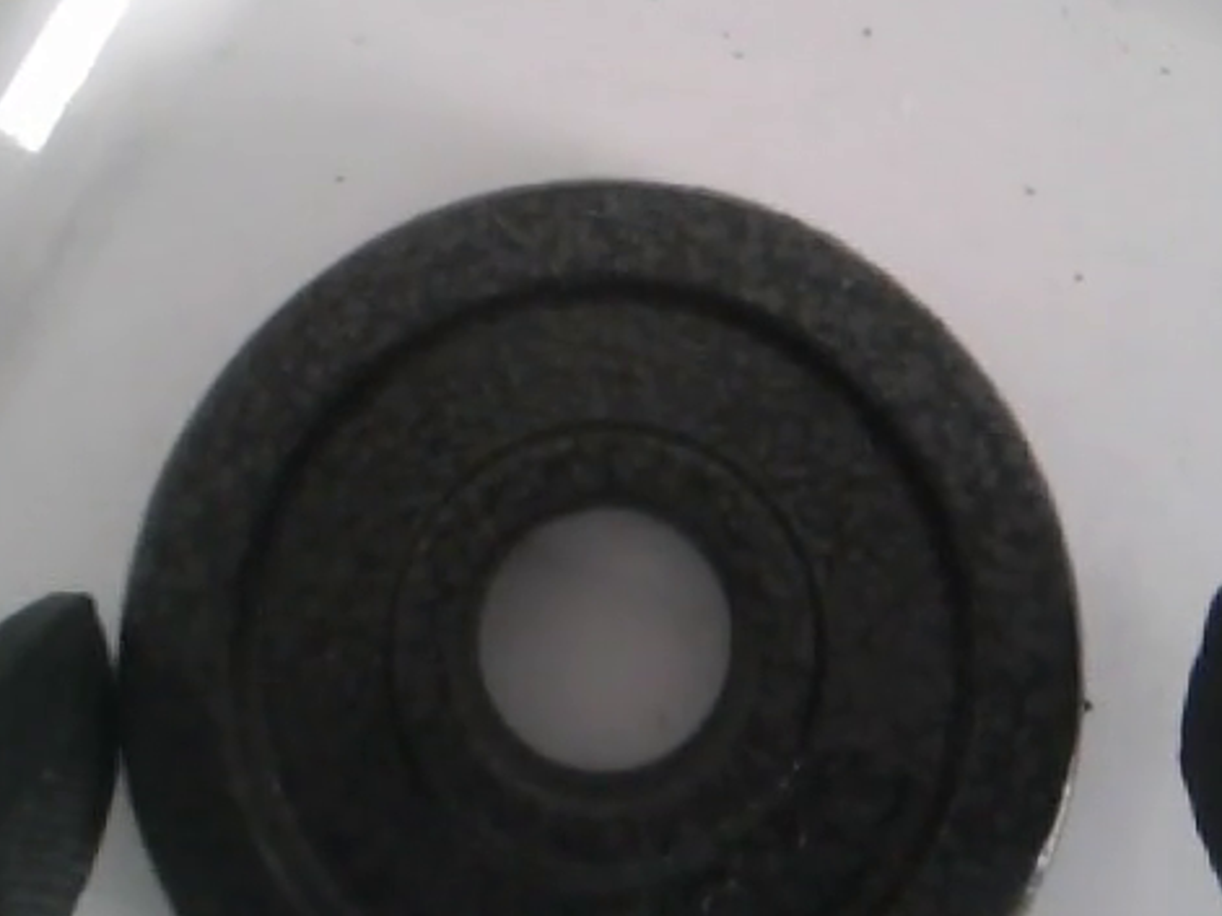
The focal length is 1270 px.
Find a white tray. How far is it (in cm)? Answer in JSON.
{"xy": [621, 3], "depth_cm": 14.9}
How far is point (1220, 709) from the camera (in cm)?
11.3
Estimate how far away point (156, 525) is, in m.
0.115
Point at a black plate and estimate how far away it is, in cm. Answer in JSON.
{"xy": [621, 810], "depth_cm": 11.4}
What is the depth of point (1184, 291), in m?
0.145
